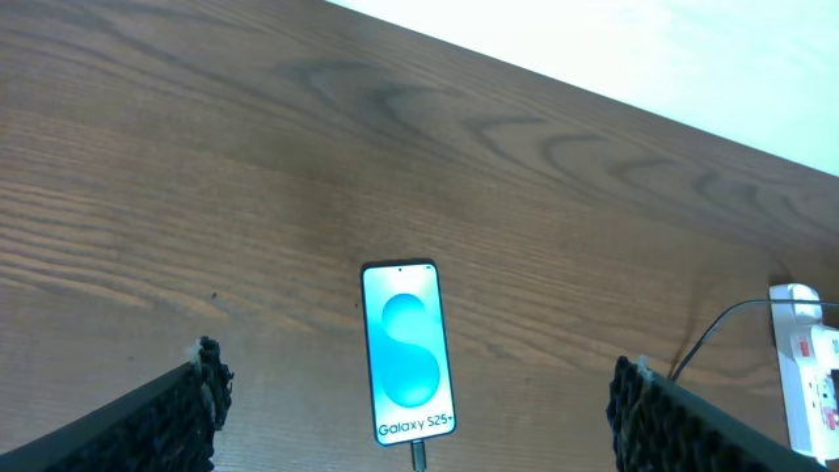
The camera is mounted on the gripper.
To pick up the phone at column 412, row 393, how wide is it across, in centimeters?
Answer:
7.5 cm
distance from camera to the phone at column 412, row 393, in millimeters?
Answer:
383 mm
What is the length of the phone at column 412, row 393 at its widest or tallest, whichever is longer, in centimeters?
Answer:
16.0 cm
